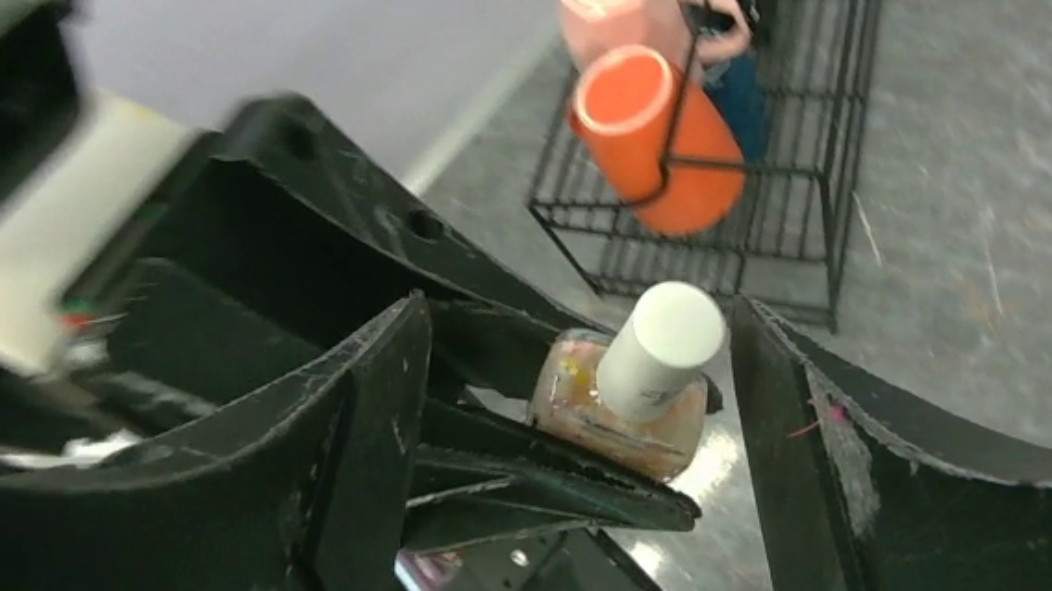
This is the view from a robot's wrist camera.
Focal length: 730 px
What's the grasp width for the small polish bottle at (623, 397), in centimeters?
3.5 centimeters
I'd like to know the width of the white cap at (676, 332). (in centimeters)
1.5 centimeters
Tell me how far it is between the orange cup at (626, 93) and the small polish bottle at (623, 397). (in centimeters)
28.1 centimeters
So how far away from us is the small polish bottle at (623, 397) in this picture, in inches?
5.5 inches
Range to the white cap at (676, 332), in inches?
4.9 inches
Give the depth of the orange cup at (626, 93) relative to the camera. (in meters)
0.402 meters
